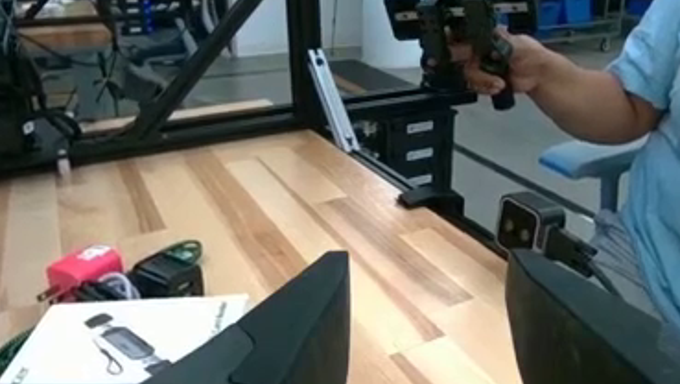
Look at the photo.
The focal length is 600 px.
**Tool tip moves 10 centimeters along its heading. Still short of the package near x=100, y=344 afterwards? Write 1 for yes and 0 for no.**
1

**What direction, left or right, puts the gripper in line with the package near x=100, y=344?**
Left.

